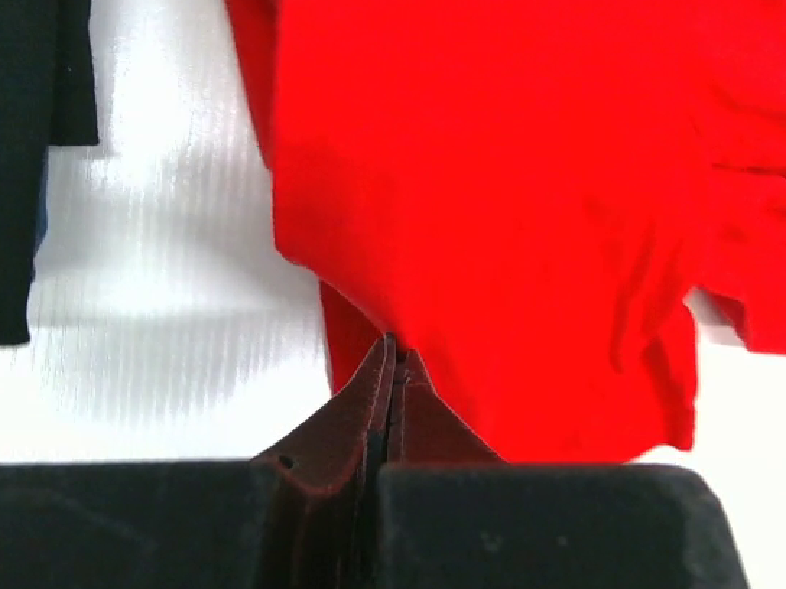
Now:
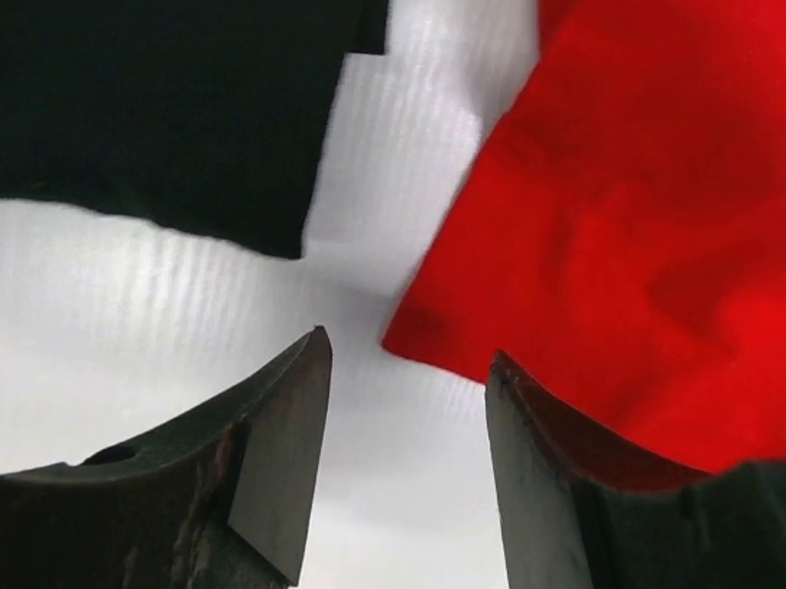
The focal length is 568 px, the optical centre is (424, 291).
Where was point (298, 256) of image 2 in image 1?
[25, 341]
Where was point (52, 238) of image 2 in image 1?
out of view
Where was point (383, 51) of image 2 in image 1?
[97, 142]
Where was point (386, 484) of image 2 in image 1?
hidden
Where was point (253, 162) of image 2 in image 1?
out of view
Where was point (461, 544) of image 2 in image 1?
out of view
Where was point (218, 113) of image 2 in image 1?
out of view
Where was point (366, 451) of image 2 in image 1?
hidden
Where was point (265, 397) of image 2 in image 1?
on the gripper
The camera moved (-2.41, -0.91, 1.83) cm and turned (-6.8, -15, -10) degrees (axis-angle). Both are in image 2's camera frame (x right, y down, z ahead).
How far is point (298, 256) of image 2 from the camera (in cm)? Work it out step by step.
Match in image 1: (25, 341)
Lens distortion: small
Without the rotation = (25, 341) rotated by (6.8, 15, 10) degrees = (218, 222)
Shift in x = 218 - 298 = -80 px
Pixels from centre = 218 - 424 = -206 px
Depth = (focal length · move right - pixels from centre · move ahead) / shift = (568 · (-2.41) - (-206) · 1.83) / (-80) = (-1368.88 - (-376.98)) / (-80) = -991.9 / (-80) = 12.4 cm
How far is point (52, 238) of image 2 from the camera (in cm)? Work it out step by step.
Match in image 1: out of view, so can't triangulate
Depth by eye ≈ 14.6 cm
